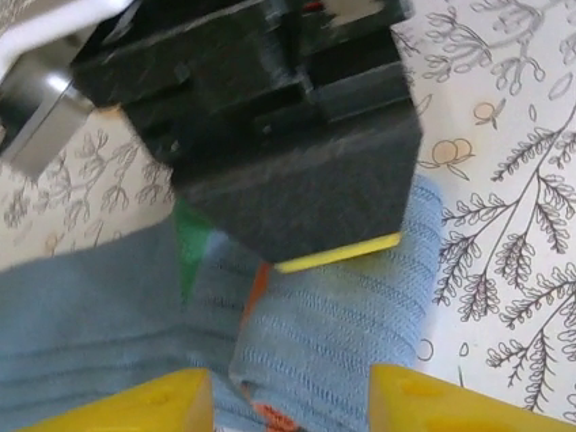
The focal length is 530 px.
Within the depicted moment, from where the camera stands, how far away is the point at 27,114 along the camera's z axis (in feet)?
0.45

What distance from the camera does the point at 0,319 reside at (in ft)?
0.73

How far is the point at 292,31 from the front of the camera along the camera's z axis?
10.3cm

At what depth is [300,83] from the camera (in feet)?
0.37

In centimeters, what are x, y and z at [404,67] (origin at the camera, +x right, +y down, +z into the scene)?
(2.4, -3.1, 11.0)

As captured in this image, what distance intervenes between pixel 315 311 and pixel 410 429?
0.08 metres

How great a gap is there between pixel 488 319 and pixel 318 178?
0.253 feet

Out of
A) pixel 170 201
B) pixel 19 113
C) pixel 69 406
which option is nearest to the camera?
pixel 19 113

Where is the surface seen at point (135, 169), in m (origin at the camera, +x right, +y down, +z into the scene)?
(-0.073, -0.023, 0.251)

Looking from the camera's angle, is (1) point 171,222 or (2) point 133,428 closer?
(2) point 133,428

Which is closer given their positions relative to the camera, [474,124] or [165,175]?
[474,124]

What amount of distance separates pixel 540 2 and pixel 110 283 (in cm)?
19.9

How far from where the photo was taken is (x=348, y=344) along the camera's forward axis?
144mm

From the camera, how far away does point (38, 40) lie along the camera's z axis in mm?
122

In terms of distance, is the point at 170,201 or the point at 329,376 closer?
the point at 329,376

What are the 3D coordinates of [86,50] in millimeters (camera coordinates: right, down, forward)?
(-40, -33, 104)

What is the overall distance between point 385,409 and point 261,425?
104mm

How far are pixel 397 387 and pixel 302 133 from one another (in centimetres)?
6.1

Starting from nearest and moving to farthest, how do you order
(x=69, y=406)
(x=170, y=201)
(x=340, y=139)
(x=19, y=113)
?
(x=340, y=139), (x=19, y=113), (x=69, y=406), (x=170, y=201)

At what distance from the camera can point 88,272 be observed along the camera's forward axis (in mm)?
221

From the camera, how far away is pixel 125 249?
0.721ft

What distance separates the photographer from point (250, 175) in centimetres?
12.2

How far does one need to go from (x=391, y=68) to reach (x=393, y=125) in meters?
0.01
